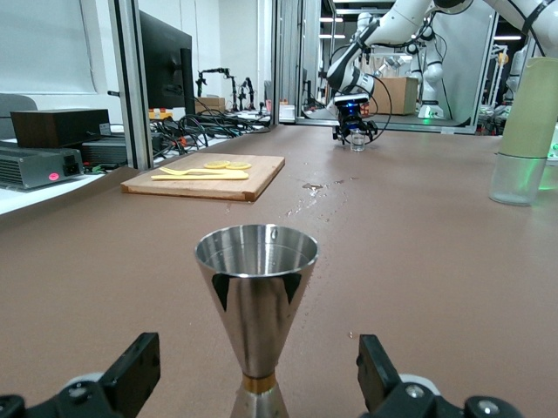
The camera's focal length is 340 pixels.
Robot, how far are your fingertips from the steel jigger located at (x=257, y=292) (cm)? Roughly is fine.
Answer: about 6 centimeters
